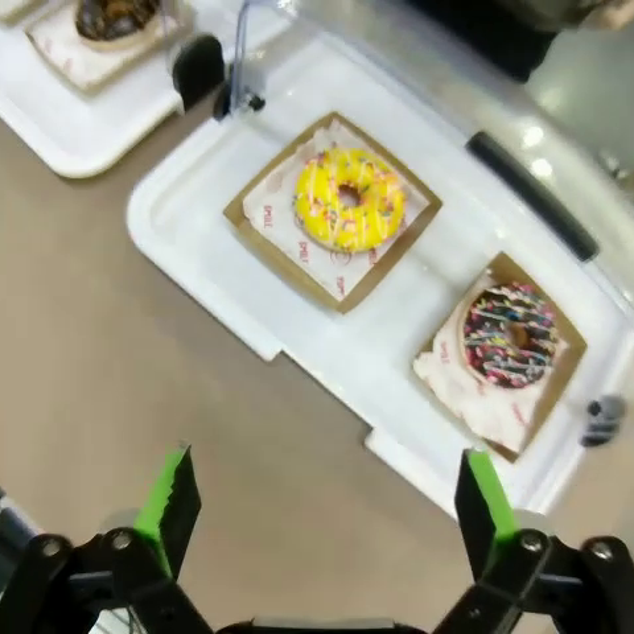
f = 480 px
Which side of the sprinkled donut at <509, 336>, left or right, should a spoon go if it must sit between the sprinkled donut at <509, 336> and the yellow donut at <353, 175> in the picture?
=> Left.
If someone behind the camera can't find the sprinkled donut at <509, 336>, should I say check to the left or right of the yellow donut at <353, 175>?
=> Right.
